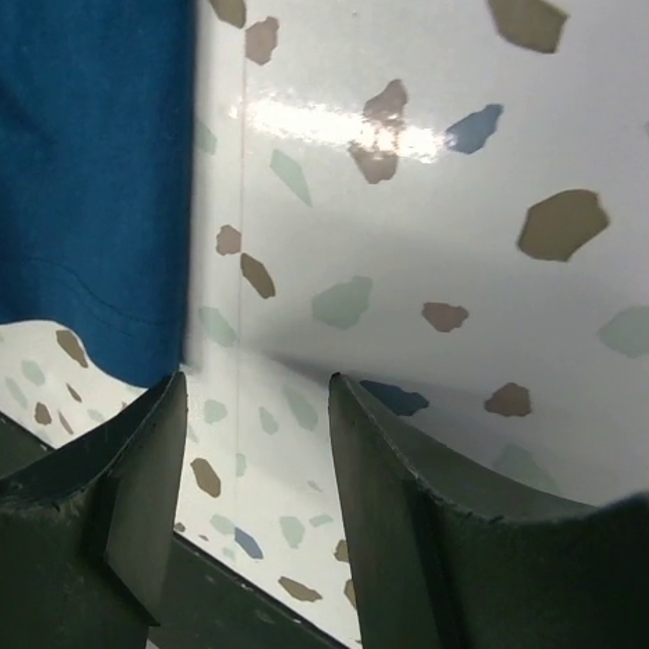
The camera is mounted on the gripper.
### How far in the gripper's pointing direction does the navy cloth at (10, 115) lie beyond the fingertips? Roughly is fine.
8 cm forward.

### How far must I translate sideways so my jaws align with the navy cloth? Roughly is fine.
My estimate is 8 cm to the left.

